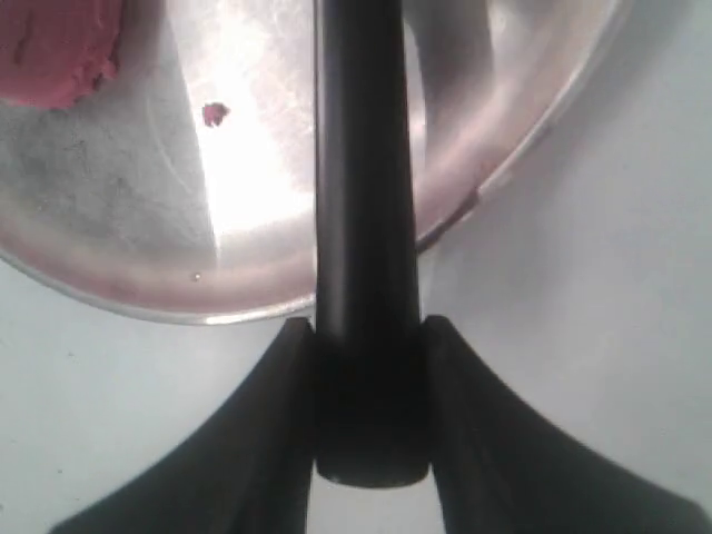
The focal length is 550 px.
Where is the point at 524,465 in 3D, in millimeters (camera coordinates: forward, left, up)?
(67, -20, -27)

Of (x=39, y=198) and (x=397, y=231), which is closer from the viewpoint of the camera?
(x=397, y=231)

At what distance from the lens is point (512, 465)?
0.219 ft

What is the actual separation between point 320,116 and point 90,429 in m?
0.173

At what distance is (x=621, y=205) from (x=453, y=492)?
0.264 feet

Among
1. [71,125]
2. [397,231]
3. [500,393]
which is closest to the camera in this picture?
[500,393]

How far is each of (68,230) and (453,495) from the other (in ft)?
0.497

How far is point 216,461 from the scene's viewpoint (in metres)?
0.072

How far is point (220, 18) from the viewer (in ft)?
0.498

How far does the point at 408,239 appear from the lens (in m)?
0.115

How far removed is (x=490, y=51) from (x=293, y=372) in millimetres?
86

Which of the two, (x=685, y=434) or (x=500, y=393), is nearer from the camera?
(x=500, y=393)

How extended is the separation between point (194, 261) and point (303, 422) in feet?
0.270

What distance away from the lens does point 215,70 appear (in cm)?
15.6

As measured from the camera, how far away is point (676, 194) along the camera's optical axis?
0.418 feet

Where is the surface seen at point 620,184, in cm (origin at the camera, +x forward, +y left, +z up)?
(13.1, -6.3, 1.4)

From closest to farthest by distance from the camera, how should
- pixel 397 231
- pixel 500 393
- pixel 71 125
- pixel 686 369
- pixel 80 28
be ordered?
pixel 500 393 < pixel 397 231 < pixel 686 369 < pixel 80 28 < pixel 71 125

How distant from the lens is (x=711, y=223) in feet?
0.414

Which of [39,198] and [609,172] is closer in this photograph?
[609,172]

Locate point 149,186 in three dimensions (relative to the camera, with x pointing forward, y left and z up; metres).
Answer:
(0.173, 0.064, 0.018)

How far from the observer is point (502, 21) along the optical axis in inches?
4.97

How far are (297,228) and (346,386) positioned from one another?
0.059 m

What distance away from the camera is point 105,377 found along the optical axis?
210mm
